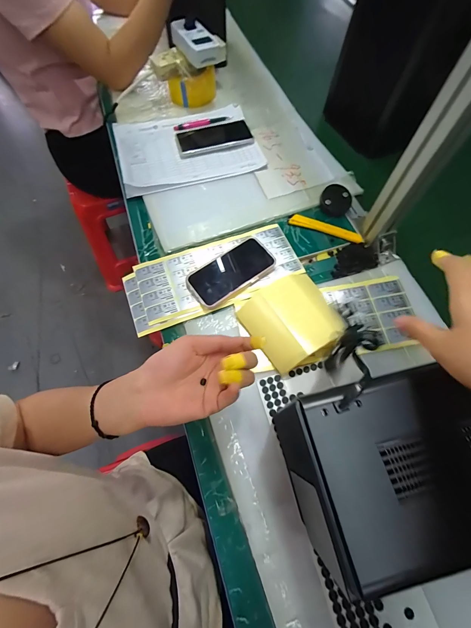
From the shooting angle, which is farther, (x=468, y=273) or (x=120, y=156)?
(x=120, y=156)

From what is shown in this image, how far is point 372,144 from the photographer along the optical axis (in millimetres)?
616

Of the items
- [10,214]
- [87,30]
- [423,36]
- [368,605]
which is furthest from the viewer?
[10,214]

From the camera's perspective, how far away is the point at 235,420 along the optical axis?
1.336 feet

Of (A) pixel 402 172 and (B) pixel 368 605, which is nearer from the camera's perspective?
(B) pixel 368 605

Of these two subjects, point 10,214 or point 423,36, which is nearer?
point 423,36

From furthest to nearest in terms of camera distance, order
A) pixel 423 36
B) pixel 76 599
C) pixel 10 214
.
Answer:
pixel 10 214 > pixel 423 36 > pixel 76 599

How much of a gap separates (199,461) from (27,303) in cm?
133.8

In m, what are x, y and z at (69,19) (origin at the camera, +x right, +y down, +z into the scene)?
(-0.331, -0.589, 0.573)

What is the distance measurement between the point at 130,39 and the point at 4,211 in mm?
1325

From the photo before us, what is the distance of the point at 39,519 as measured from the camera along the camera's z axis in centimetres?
20.7

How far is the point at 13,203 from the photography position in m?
1.519

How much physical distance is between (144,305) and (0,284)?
4.315 feet

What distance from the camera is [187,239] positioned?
521 mm

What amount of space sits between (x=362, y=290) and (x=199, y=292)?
0.270 m

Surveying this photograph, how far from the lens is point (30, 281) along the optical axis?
138.3cm

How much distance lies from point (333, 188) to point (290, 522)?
1.805ft

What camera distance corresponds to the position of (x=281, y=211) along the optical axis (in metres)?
0.547

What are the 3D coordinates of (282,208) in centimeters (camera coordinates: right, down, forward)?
(9.1, -20.4, 55.0)

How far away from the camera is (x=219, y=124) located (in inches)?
25.59

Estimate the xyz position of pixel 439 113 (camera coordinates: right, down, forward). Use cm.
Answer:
(23.7, -23.3, 33.3)

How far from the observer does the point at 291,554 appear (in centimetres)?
34.2

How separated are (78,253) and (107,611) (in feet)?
4.756
